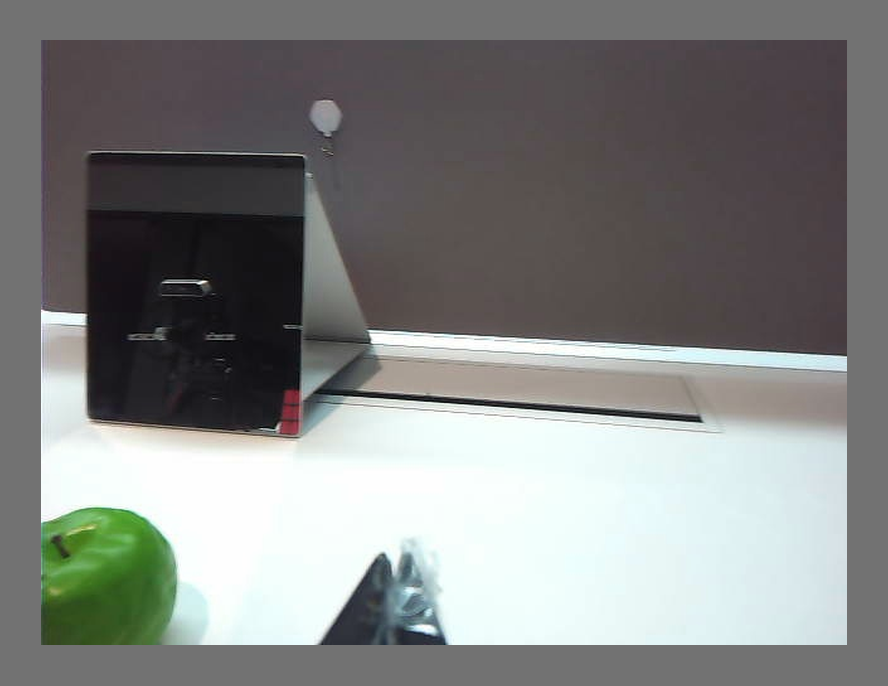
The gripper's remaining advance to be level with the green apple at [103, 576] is 0.09 metres.
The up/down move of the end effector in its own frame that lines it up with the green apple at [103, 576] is 0.13 metres down.
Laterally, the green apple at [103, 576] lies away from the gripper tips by 0.14 metres left.
